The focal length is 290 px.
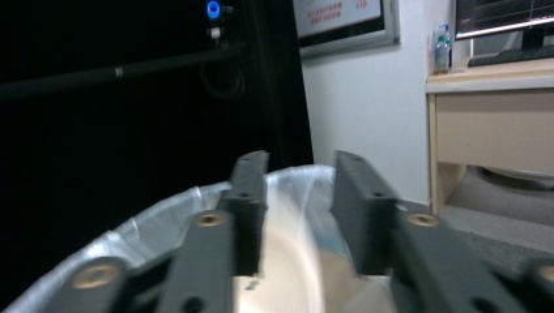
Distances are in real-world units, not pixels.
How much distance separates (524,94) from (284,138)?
41.31 inches

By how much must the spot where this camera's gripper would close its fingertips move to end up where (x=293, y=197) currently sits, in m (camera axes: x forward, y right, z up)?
(0.140, 0.006, -0.030)

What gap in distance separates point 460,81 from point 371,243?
136.7 centimetres

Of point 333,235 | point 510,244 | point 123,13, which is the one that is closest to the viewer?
point 333,235

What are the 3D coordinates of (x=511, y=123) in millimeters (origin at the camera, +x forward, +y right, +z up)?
(1120, 935, 131)

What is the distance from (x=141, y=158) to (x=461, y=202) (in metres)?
1.645

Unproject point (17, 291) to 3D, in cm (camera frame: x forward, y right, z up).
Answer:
(96.7, -88.3, -46.3)

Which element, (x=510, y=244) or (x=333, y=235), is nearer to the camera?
(x=333, y=235)

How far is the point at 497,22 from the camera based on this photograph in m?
1.328

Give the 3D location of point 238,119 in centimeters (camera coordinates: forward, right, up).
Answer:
(153.1, -20.4, 19.9)

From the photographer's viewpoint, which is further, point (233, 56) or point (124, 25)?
point (233, 56)

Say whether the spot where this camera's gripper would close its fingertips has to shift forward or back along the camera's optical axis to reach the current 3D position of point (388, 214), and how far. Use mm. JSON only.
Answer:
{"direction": "back", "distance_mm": 39}

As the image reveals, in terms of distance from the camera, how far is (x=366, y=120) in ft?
5.085

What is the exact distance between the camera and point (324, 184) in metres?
0.234

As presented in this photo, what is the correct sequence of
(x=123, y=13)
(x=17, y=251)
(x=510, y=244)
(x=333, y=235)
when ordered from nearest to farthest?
(x=333, y=235), (x=17, y=251), (x=123, y=13), (x=510, y=244)

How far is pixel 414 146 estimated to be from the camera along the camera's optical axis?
1.430 meters

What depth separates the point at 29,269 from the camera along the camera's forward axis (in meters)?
0.981

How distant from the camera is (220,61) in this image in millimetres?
1419

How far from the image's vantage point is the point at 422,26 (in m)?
1.200

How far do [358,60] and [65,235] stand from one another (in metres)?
1.486

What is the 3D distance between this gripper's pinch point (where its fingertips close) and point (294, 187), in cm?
14.0

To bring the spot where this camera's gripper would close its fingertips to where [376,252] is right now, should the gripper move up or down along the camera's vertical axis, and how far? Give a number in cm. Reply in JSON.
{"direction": "down", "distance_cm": 1.9}

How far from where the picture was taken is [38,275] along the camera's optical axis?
1.002 m

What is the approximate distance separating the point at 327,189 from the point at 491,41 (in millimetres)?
1924

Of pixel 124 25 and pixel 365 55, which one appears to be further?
pixel 365 55

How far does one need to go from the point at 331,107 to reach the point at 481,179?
1.023 meters

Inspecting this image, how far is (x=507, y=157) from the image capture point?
117.3cm
